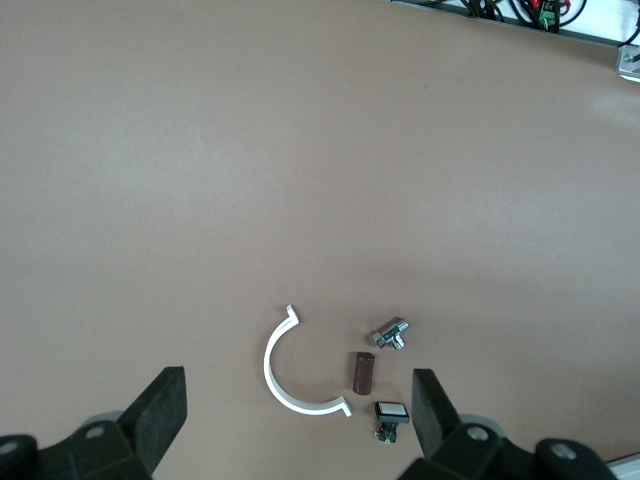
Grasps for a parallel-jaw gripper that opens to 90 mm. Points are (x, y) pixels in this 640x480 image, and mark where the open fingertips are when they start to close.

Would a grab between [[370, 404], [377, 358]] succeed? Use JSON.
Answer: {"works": false, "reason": "slips"}

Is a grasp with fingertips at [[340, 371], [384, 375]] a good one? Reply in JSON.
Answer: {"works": true}

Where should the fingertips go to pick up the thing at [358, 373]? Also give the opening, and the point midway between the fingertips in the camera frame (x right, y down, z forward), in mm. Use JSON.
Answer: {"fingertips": [[348, 370], [377, 372]], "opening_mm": 47, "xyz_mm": [64, 205, 625]}

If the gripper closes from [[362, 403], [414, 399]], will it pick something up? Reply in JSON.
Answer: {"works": false, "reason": "slips"}

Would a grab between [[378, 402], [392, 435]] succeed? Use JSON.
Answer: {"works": false, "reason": "finger_hits_object"}

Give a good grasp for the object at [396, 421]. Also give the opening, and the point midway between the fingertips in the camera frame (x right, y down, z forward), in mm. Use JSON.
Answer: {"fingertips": [[362, 418], [413, 417]], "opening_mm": 85, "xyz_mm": [106, 284, 632]}

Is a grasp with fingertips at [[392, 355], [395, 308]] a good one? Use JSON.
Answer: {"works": true}

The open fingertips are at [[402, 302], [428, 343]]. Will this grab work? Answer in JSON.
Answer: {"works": false, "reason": "misses"}

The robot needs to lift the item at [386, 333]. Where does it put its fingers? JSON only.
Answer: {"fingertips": [[384, 320], [400, 350]]}

